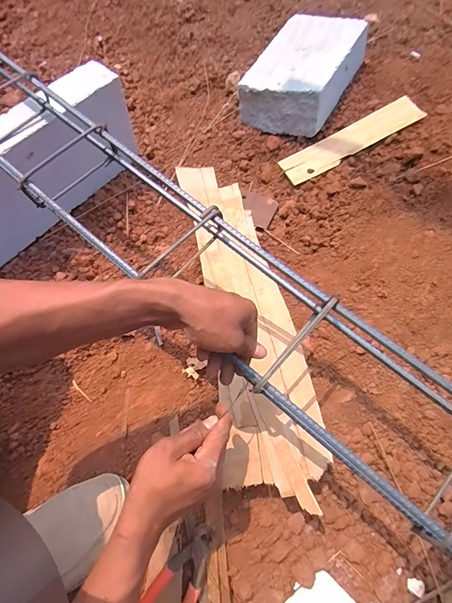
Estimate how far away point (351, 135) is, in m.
0.803
